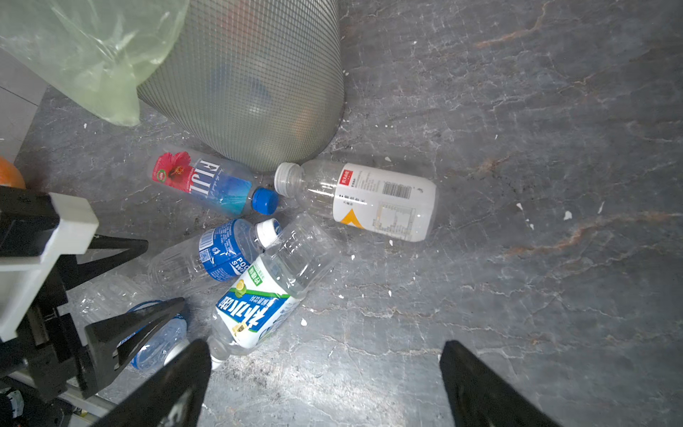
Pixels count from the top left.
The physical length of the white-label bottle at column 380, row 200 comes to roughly 18.6 centimetres.
